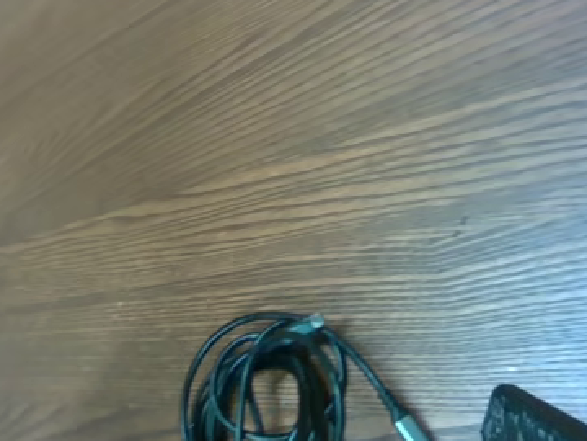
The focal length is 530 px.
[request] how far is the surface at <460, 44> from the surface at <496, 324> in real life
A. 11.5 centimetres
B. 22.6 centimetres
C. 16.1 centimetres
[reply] C. 16.1 centimetres
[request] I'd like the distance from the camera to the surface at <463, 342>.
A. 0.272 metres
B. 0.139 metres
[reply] A. 0.272 metres
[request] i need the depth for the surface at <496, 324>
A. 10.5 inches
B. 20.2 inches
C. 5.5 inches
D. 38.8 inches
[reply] A. 10.5 inches
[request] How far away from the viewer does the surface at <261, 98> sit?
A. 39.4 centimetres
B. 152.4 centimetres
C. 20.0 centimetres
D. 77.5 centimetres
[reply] A. 39.4 centimetres
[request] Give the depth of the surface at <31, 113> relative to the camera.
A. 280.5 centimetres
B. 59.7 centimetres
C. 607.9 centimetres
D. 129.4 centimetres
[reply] B. 59.7 centimetres
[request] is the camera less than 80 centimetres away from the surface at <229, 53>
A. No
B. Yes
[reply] B. Yes
